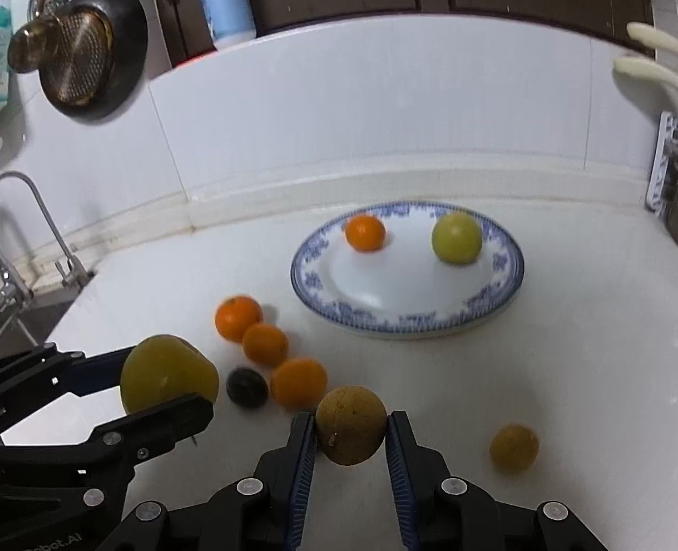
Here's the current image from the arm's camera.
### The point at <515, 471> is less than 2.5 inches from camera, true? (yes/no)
No.

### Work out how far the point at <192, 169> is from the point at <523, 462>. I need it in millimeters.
I'd say 507 millimeters.

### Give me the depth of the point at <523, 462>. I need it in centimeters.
Close to 13.8 centimeters.

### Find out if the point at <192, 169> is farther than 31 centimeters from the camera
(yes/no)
Yes.

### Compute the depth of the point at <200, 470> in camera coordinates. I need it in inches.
Estimated at 7.1 inches.

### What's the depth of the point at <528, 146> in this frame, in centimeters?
Maybe 38.0 centimeters.

